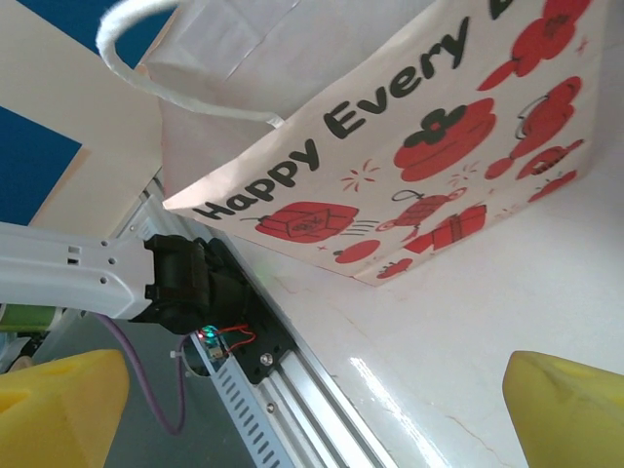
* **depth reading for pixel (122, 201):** 0.657 meters
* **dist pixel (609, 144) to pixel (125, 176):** 0.640 meters
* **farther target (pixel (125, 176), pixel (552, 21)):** pixel (125, 176)
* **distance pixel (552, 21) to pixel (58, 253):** 0.340 meters
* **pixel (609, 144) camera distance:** 0.314 meters
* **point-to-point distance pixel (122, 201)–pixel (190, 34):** 0.500 meters
